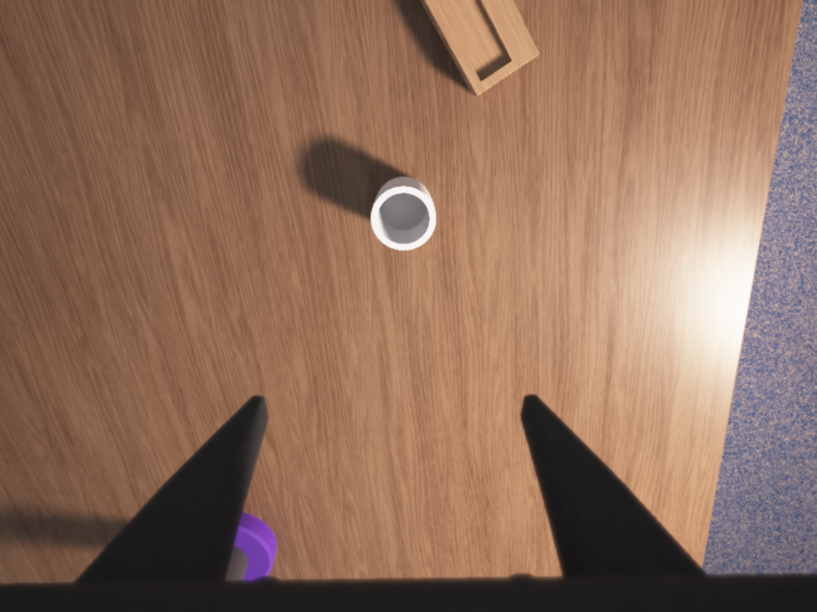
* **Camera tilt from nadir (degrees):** 24
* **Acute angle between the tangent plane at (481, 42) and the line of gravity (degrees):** 90
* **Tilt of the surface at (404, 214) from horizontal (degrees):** 0
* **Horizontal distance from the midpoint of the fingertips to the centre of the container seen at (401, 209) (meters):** 0.019
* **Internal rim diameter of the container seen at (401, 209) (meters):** 0.036
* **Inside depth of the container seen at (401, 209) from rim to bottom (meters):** 0.035
